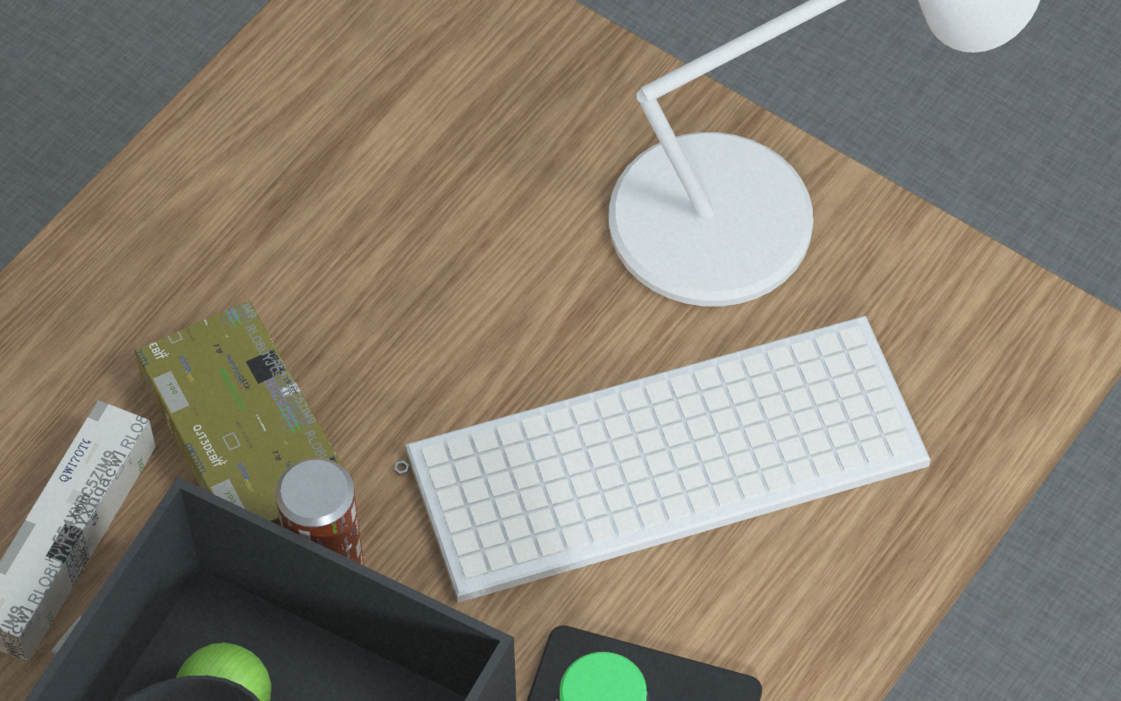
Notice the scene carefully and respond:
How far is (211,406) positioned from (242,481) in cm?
6.8

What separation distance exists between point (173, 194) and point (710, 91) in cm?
42.9

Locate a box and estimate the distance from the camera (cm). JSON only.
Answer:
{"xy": [68, 523], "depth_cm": 204.9}

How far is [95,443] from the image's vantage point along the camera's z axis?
2.083 meters

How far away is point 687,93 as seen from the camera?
2.297m

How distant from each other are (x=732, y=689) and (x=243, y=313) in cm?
45.9

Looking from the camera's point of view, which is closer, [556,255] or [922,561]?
[922,561]

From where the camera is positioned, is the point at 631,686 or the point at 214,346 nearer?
the point at 631,686

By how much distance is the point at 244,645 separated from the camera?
204.0 cm

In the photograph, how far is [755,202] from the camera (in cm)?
221.9

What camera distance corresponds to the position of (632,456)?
2.104 metres

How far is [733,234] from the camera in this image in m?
2.204

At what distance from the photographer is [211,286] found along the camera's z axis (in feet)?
7.228

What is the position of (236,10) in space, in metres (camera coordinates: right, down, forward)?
(-0.390, -0.409, 3.493)

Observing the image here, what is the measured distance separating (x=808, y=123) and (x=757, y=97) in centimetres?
7.0

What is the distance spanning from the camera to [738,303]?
218.6 centimetres

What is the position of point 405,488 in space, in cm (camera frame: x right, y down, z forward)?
(-11.3, 10.0, 211.0)
